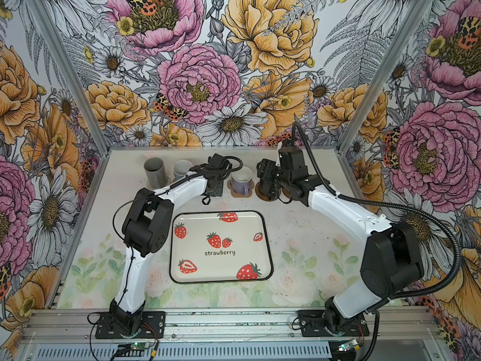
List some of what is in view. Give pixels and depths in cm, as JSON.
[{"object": "scratched brown wooden round coaster", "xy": [257, 187], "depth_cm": 107.5}, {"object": "aluminium front rail", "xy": [418, 324], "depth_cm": 77.1}]
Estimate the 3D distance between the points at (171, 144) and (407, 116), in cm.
98.8
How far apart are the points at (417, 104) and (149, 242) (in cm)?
94.5
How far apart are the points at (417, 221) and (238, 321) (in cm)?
67.1
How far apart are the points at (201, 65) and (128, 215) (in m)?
0.662
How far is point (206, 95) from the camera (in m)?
1.070
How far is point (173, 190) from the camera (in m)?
0.622
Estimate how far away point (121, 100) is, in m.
1.083
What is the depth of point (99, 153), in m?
1.256
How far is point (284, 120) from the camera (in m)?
1.174
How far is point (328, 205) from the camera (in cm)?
58.0
